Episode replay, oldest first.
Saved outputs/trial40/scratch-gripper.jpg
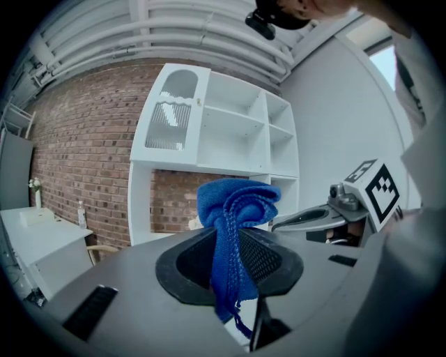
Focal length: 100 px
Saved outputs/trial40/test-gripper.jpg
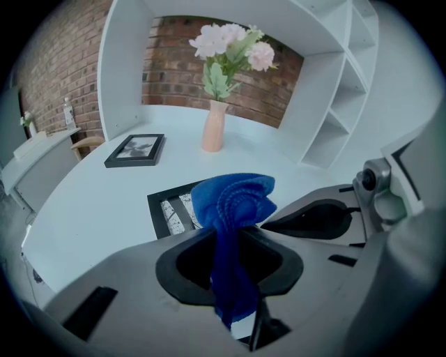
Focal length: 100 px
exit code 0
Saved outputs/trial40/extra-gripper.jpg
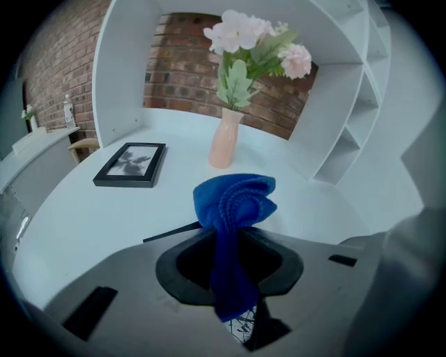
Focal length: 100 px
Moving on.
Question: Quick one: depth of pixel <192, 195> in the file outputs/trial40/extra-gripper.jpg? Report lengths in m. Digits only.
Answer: 0.164

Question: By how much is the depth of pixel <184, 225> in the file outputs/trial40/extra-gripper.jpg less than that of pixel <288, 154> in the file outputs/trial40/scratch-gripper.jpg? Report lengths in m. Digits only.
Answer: 0.594

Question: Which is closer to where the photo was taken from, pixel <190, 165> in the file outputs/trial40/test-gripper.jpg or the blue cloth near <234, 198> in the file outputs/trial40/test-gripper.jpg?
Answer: blue cloth near <234, 198> in the file outputs/trial40/test-gripper.jpg

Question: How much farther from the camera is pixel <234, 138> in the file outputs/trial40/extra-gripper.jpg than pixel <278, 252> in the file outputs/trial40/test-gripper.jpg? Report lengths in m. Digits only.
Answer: 0.159

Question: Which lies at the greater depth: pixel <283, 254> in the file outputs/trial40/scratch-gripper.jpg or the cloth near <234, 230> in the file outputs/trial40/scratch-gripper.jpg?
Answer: cloth near <234, 230> in the file outputs/trial40/scratch-gripper.jpg

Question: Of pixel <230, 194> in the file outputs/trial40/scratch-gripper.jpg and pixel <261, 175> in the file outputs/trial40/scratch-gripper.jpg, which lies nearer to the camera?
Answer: pixel <230, 194> in the file outputs/trial40/scratch-gripper.jpg

